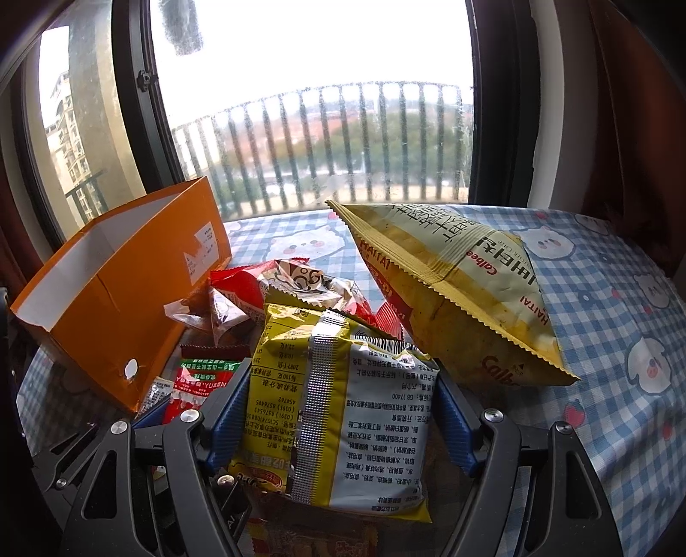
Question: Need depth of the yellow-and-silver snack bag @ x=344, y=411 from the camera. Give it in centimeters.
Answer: around 8.8 cm

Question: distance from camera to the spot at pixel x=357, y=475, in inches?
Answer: around 3.1 in

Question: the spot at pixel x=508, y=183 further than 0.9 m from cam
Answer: nope

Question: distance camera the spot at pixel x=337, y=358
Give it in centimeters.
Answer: around 9.5 cm

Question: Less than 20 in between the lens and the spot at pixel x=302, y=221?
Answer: yep

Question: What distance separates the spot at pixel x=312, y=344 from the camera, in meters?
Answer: around 0.099 m

